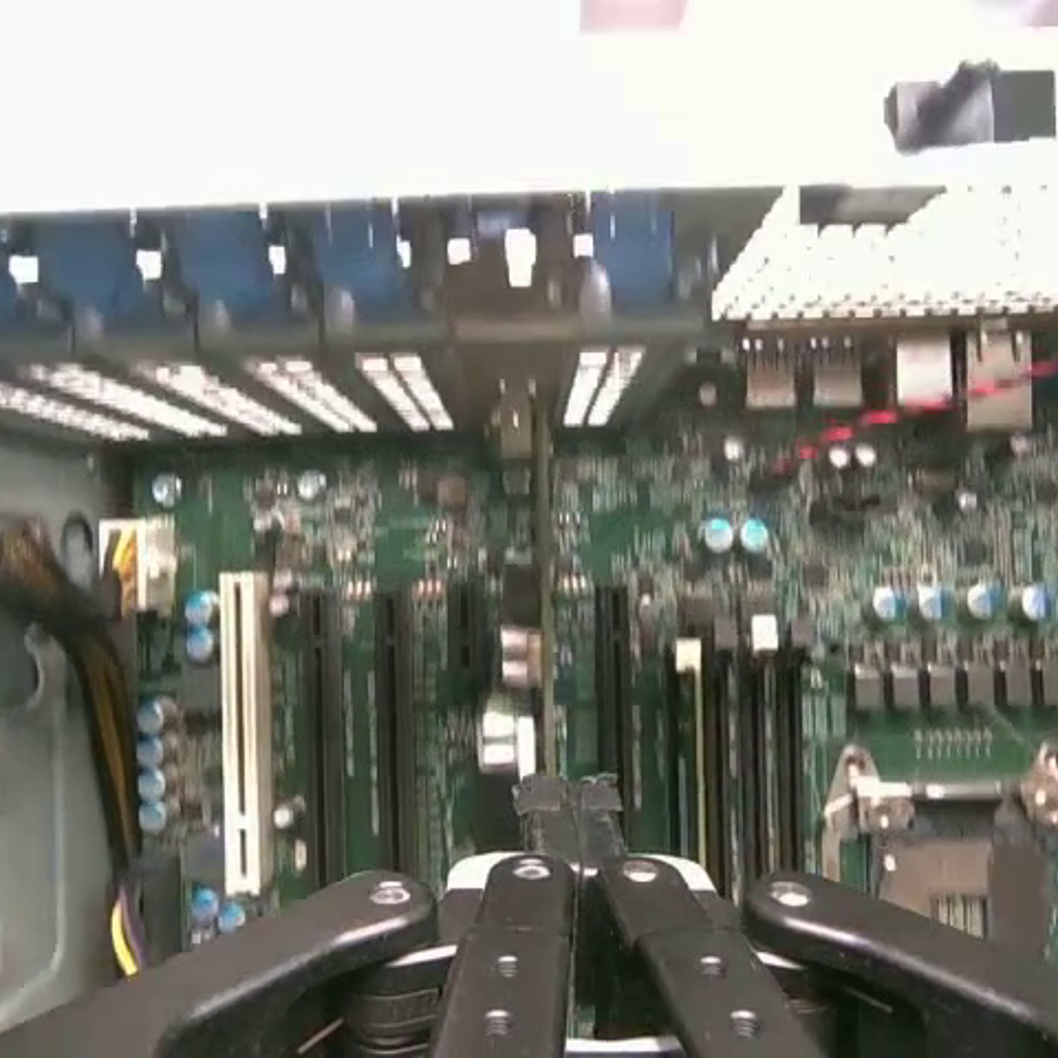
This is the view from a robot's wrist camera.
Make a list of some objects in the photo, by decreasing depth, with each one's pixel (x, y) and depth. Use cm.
black memory module slot: [395, 717]; 24.3 cm
black memory module slot: [320, 620]; 24.1 cm
blue capacitor: [203, 902]; 24.0 cm
blue capacitor: [201, 607]; 23.9 cm
blue capacitor: [157, 713]; 23.9 cm
blue capacitor: [199, 644]; 23.9 cm
blue capacitor: [230, 918]; 23.9 cm
blue capacitor: [150, 752]; 23.9 cm
black memory module slot: [611, 629]; 23.9 cm
blue capacitor: [754, 538]; 23.8 cm
blue capacitor: [153, 818]; 23.8 cm
blue capacitor: [153, 783]; 23.8 cm
blue capacitor: [717, 536]; 23.7 cm
blue capacitor: [887, 605]; 23.7 cm
blue capacitor: [933, 602]; 23.7 cm
blue capacitor: [1034, 602]; 23.6 cm
blue capacitor: [984, 600]; 23.6 cm
white expansion slot: [245, 691]; 23.4 cm

